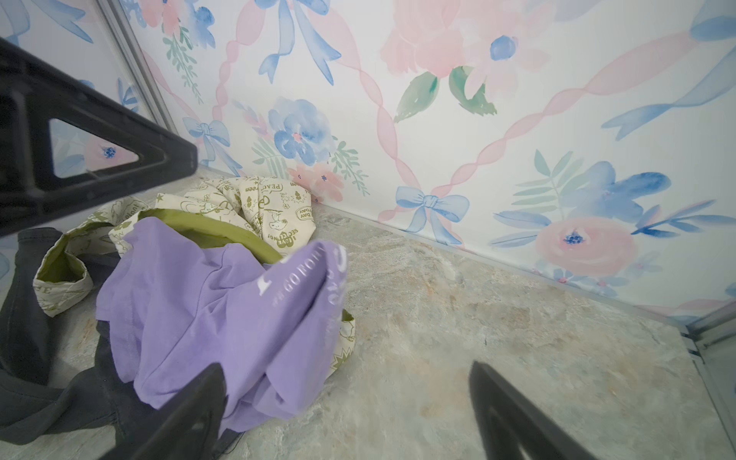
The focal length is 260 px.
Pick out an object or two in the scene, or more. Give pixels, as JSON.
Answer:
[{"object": "cloth", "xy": [319, 275]}]

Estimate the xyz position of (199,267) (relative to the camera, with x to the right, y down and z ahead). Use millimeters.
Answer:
(-175, 42, 304)

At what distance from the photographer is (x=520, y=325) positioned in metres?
0.436

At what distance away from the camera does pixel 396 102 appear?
0.434 metres

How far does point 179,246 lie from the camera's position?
305mm

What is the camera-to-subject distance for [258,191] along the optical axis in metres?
0.551

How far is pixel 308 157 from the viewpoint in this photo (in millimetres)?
576

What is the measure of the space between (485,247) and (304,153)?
435mm

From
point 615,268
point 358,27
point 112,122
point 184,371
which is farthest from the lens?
point 615,268

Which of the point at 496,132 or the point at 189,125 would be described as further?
the point at 189,125

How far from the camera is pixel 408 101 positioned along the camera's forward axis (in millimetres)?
425

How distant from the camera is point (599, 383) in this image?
380 mm

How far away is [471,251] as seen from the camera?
549mm

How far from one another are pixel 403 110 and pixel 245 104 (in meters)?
0.341

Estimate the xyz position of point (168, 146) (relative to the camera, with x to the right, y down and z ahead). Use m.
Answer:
(-0.090, -0.039, 0.130)

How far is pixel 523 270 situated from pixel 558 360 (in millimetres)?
161

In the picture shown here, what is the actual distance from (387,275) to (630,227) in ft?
1.293

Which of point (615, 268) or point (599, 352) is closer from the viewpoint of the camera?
point (599, 352)
